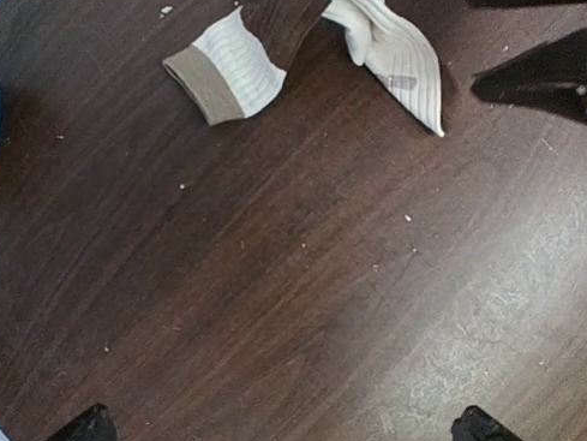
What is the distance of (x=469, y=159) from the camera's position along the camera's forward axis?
0.865ft

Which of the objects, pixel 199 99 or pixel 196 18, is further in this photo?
pixel 196 18

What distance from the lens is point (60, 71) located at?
0.275 m

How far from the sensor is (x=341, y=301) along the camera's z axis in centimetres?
26.0

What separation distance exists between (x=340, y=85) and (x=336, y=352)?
181mm

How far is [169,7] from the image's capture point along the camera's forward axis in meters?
0.276

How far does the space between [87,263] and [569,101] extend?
318mm

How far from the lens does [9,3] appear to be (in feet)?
0.928

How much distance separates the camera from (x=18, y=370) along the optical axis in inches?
10.28

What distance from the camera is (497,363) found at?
0.255m

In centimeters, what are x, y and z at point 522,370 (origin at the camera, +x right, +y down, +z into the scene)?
(17.1, 11.0, 25.4)

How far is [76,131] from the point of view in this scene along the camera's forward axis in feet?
0.891

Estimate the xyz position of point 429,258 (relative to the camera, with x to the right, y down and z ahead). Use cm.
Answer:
(9.1, 2.5, 26.0)

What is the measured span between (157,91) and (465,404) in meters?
0.316

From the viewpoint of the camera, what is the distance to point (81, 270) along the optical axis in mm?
265

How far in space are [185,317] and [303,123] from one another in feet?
0.503

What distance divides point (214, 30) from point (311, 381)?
0.255 metres

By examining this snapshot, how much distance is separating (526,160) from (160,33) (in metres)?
0.290

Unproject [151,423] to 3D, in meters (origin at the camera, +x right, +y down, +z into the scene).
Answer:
(-0.102, 0.148, 0.257)
